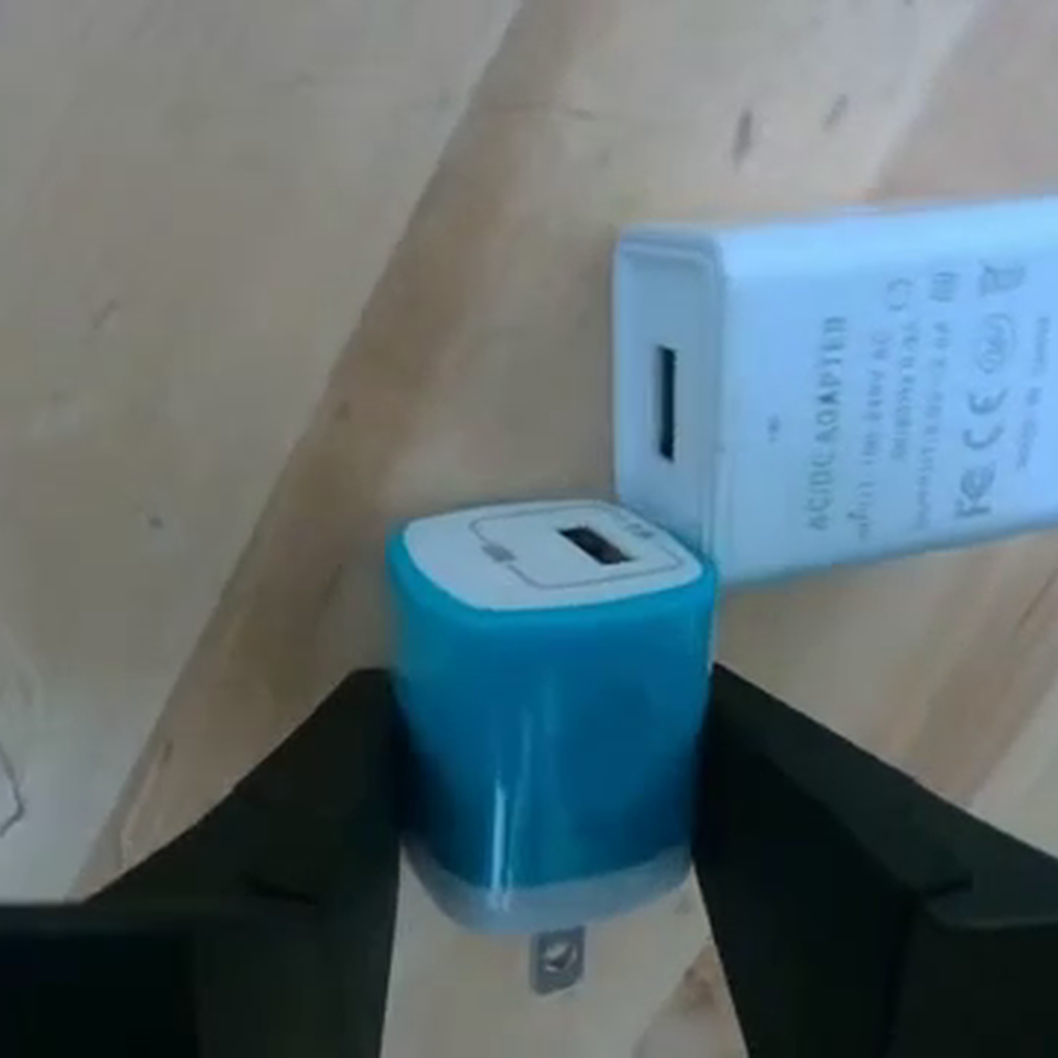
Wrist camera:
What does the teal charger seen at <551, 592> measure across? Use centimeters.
2.8 centimeters
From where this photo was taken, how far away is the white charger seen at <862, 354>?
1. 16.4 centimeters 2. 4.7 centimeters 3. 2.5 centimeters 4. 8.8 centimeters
4
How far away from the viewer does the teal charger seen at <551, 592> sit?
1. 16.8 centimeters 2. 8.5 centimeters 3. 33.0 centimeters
2
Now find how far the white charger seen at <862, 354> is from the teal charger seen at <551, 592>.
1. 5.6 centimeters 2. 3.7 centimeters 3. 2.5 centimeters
2
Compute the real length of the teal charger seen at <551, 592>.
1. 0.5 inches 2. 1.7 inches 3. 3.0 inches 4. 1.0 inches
2
